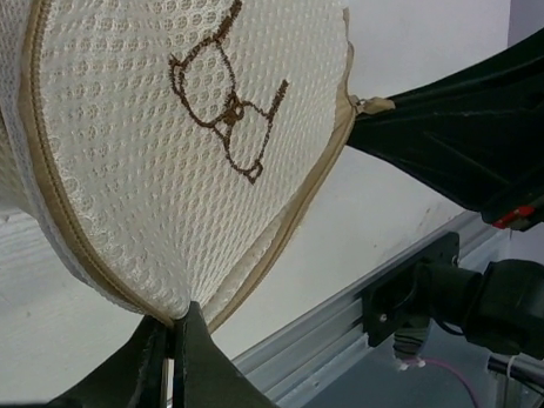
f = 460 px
Operator: Consider the laundry bag at (178, 93). Is the tan zipper at (41, 164) to its right or its left in the image? Answer in JSON.
Robot: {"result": "left"}
Operator: Given the laundry bag at (178, 93), is the tan zipper at (41, 164) down or up from it in the picture? Answer in JSON.
Robot: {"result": "down"}
